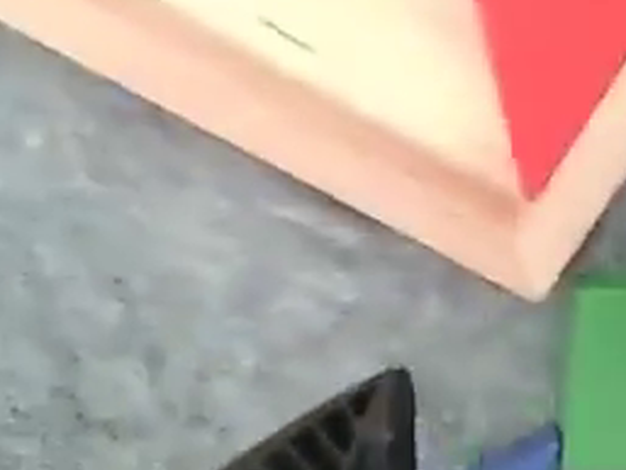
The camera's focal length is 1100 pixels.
### Is the wooden tray @ (x=159, y=74) nearer than 13cm to the camera or not? Write 1 for yes and 0 for no.
0

### how far is it the surface at (x=23, y=407) to the wooden tray @ (x=159, y=74)
In cm, please.
about 6.4cm

### Compared with the surface at (x=434, y=96), is the surface at (x=23, y=407) closer to the camera? Write 1 for yes and 0 for no.
0

